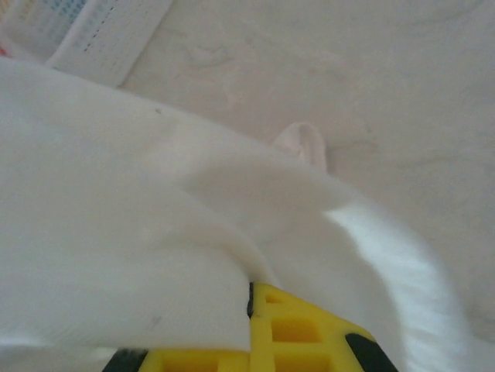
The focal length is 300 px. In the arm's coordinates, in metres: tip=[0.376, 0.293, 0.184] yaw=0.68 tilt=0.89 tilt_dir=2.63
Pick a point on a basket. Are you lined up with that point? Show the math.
Basket: at (93, 40)
Where the gripper would land if it went straight down: (248, 301)
Error right in the picture: about -0.248 m
Error up in the picture: about 0.301 m
Picture right, in the arm's axes = (cos(yaw), sin(yaw)) = (cos(0.68), sin(0.68)) = (0.778, 0.629)
Picture up, in the arm's axes = (-sin(yaw), cos(yaw)) = (-0.629, 0.778)
Move = error right * picture right + error up * picture up = -0.248 * (0.778, 0.629) + 0.301 * (-0.629, 0.778) = (-0.382, 0.078) m
New position = tip + move = (0.376, 0.293) + (-0.382, 0.078) = (-0.006, 0.371) m
Length of the move = sqrt((-0.382)^2 + 0.078^2) = 0.390 m
Lined up (within 0.02 m)? 0.390 >= 0.02, so no
